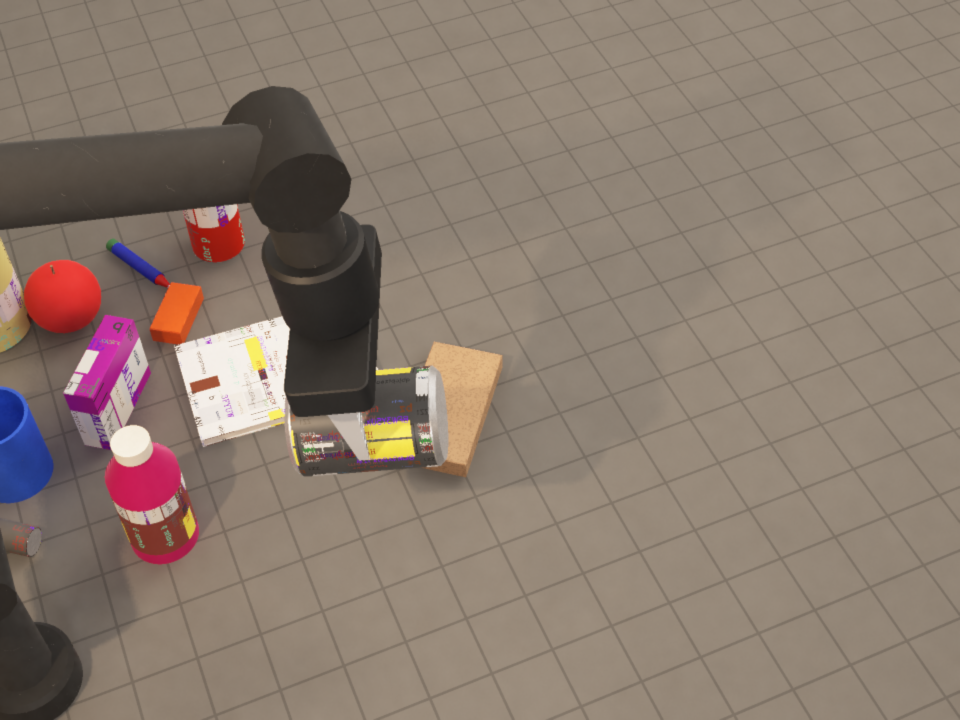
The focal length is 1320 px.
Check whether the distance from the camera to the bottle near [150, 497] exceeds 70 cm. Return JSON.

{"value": true}

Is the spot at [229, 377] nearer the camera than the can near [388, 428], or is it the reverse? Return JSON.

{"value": "can near [388, 428]"}

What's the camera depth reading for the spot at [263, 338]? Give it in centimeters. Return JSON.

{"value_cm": 125.8}

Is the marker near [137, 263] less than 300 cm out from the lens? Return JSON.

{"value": true}

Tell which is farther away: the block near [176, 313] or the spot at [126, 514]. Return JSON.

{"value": "block near [176, 313]"}

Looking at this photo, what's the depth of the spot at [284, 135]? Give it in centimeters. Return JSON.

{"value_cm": 74.7}

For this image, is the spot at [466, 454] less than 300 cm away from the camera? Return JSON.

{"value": true}

